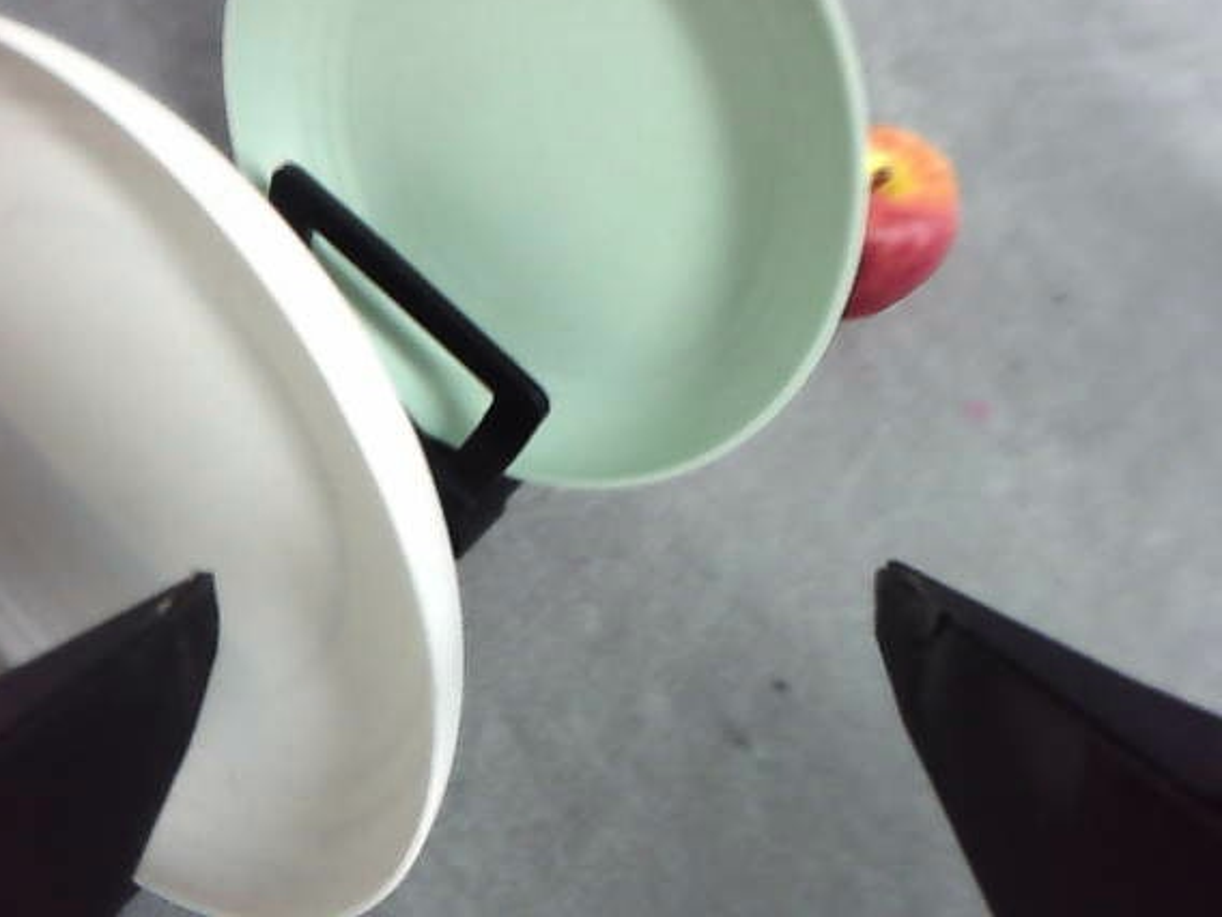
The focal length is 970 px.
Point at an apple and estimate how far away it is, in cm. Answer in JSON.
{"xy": [913, 186], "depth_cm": 36.9}
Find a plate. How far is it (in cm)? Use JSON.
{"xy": [115, 388], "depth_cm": 20.4}
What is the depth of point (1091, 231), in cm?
48.5
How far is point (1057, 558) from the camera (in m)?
0.395
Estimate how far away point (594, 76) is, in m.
0.264
